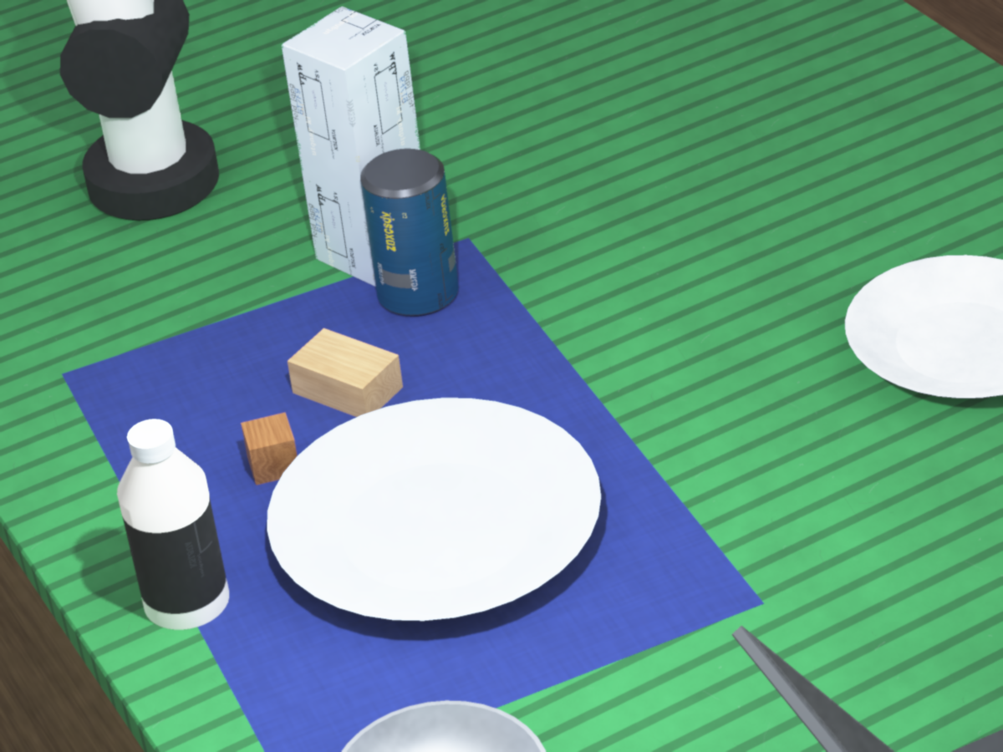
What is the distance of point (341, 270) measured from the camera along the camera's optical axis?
2.140 m

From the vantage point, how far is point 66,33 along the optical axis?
248.2 centimetres

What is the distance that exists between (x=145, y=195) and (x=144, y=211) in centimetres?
1.7

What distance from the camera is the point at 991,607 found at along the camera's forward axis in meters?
1.771

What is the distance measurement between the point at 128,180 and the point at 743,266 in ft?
1.731

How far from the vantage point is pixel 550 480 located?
1895 mm

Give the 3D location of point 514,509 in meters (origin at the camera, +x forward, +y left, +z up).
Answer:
(1.885, -0.009, -0.096)

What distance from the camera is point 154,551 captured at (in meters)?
1.778

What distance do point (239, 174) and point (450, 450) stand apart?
1.458 feet

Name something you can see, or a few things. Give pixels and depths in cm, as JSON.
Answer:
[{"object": "plate", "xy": [434, 509], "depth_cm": 189.3}]

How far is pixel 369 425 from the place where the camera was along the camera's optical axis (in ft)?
6.388

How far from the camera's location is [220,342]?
207.8 centimetres

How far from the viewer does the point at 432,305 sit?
2.075 meters

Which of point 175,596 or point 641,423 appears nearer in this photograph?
point 175,596

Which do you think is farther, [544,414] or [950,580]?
[544,414]

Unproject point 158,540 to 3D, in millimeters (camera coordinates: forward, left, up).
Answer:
(1770, 232, -111)

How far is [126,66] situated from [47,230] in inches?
6.98
